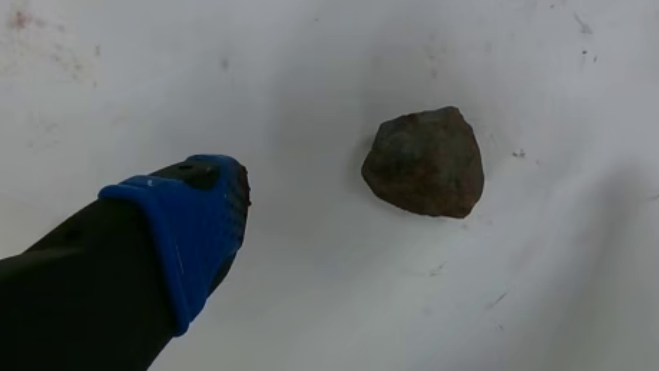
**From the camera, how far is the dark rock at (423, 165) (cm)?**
11.0 centimeters

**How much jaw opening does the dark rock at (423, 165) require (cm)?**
2.5 centimeters

